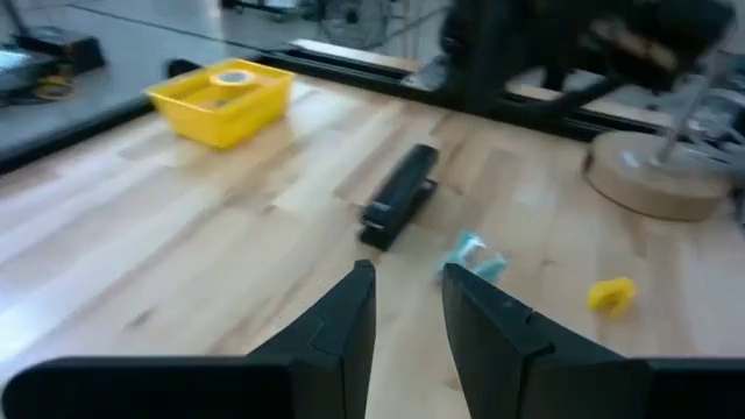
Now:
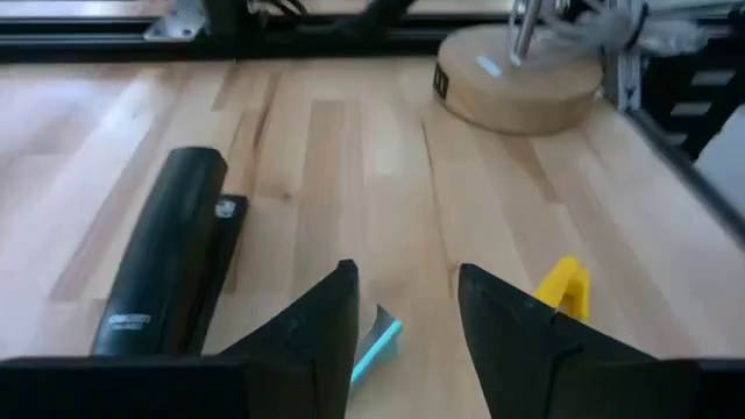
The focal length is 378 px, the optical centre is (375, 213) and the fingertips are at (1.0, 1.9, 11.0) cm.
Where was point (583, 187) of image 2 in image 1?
[670, 257]
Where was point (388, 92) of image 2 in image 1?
[546, 157]
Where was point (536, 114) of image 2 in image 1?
[656, 202]
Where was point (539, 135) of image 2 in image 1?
[654, 217]
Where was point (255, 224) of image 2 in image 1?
[438, 199]
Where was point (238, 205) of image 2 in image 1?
[432, 186]
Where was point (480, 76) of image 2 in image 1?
[619, 163]
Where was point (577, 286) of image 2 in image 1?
[624, 295]
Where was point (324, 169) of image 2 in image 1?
[486, 187]
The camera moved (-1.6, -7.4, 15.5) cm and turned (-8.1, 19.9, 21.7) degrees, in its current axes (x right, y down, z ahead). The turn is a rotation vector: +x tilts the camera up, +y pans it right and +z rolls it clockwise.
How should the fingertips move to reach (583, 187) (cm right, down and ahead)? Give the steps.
Same point in image 1: (670, 257)
Lens distortion: small
Corrected for the turn = (670, 257) rotated by (8.1, -19.9, -21.7) degrees = (490, 129)
Parallax in x = 490 − 583 = -93 px
Pixels from centre = 490 − 375 = 115 px
Depth = (focal length × move right − pixels from centre × move ahead) ÷ parallax = (378 × (-1.6) − 115 × 15.5) ÷ (-93) = (-604.8 − 1782.5) ÷ (-93) = -2387.3 ÷ (-93) = 25.7 cm
Right of the camera = (x − centre x) × depth ÷ focal length = (583 − 375) × 25.7 ÷ 378 = 14.1 cm
Down from the camera = (y − centre y) × depth ÷ focal length = (187 − 213) × 25.7 ÷ 378 = -1.8 cm
Offset = (right, down, depth) − fingertips = (14.1, -1.8, 25.7) − (1.0, 1.9, 11.0) = (13.1, -3.7, 14.7) cm
Would the fingertips close on that exact spot? no
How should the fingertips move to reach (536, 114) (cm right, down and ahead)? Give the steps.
Same point in image 1: (656, 202)
Lens distortion: small
Corrected for the turn = (656, 202) rotated by (8.1, -19.9, -21.7) degrees = (467, 87)
Parallax in x = 467 − 536 = -69 px
Pixels from centre = 467 − 375 = 92 px
Depth = (focal length × move right − pixels from centre × move ahead) ÷ parallax = (378 × (-1.6) − 92 × 15.5) ÷ (-69) = (-604.8 − 1426) ÷ (-69) = -2030.8 ÷ (-69) = 29.4 cm
Right of the camera = (x − centre x) × depth ÷ focal length = (536 − 375) × 29.4 ÷ 378 = 12.5 cm
Down from the camera = (y − centre y) × depth ÷ focal length = (114 − 213) × 29.4 ÷ 378 = -7.7 cm
Offset = (right, down, depth) − fingertips = (12.5, -7.7, 29.4) − (1.0, 1.9, 11.0) = (11.5, -9.6, 18.4) cm
Would the fingertips close on that exact spot? no
